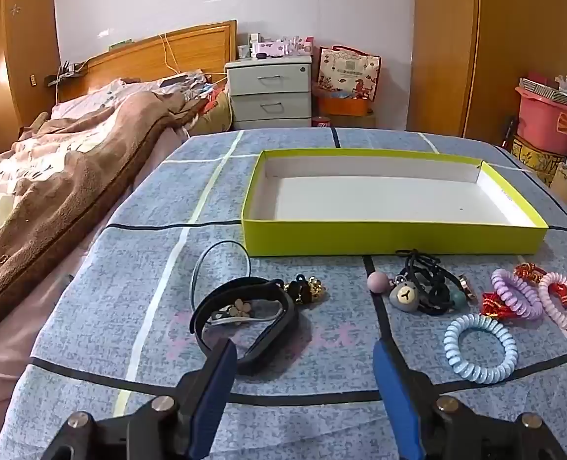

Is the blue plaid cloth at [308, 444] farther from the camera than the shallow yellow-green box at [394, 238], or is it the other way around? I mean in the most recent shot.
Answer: the shallow yellow-green box
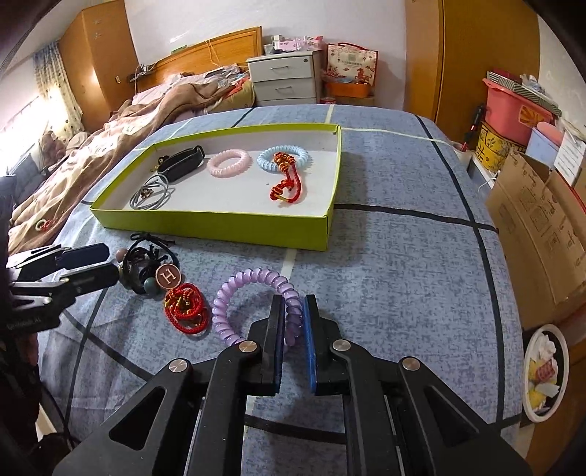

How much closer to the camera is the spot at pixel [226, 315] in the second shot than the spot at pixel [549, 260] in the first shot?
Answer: 0.077 m
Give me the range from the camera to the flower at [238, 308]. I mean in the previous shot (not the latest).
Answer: 0.185 m
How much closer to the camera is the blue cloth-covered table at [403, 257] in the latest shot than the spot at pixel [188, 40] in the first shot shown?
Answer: 1.371 m
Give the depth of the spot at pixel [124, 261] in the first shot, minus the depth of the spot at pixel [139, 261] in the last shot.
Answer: 0.080 m
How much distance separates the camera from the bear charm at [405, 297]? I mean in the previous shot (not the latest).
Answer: 0.179 m
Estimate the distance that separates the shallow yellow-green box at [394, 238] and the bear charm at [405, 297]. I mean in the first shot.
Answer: 0.054 m
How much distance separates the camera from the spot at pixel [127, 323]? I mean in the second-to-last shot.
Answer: 0.185 m
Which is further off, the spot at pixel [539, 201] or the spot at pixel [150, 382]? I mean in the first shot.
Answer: the spot at pixel [539, 201]
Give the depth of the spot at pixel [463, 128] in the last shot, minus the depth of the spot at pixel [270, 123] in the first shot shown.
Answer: -0.754 m
